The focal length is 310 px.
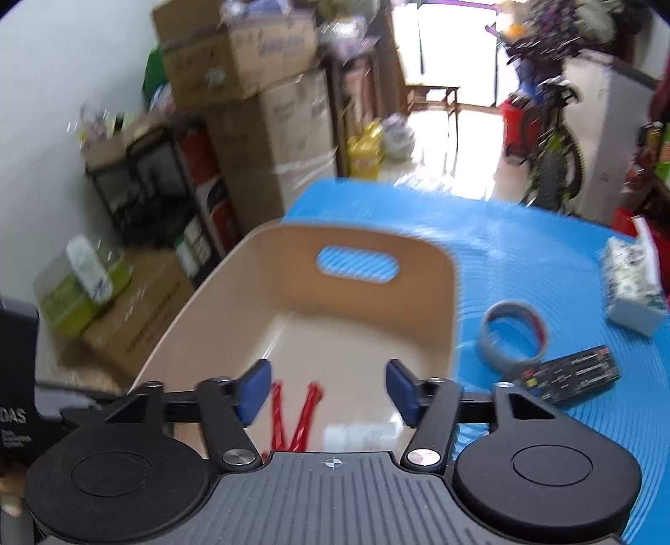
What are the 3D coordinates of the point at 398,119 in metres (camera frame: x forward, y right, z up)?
(1.599, 0.372, 1.021)

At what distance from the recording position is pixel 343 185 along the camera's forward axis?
0.58 m

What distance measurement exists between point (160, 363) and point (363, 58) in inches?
70.73

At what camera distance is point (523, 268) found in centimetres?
37.7

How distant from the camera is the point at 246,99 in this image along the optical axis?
0.73 metres

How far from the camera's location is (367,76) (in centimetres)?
142.2

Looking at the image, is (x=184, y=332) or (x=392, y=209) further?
(x=392, y=209)

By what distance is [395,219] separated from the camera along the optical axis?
48.2 cm

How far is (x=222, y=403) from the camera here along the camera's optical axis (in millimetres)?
80

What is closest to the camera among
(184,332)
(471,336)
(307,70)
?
(184,332)

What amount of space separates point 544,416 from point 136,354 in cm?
98.1

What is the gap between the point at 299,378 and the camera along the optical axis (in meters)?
0.31

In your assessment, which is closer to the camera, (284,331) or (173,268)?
(284,331)

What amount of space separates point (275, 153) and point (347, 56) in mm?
547

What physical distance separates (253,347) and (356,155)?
126.9cm

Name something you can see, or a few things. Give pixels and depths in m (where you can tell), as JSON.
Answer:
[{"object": "tissue pack", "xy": [632, 289]}, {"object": "black remote", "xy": [572, 377], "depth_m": 0.242}]

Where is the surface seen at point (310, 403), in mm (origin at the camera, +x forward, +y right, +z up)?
(289, -23, -104)

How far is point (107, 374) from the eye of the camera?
2.495 ft
